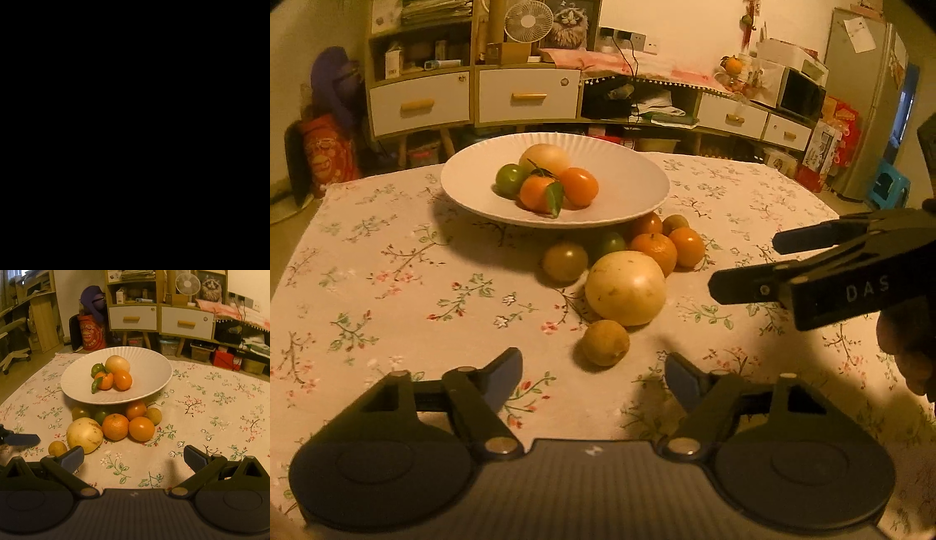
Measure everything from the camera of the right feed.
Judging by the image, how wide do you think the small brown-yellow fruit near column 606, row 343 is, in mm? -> 25 mm or so.
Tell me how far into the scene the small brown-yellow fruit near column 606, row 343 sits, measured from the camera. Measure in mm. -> Maybe 160 mm.
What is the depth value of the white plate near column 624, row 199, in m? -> The white plate near column 624, row 199 sits about 0.279 m away.
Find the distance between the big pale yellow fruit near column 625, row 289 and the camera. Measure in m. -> The big pale yellow fruit near column 625, row 289 sits about 0.177 m away.
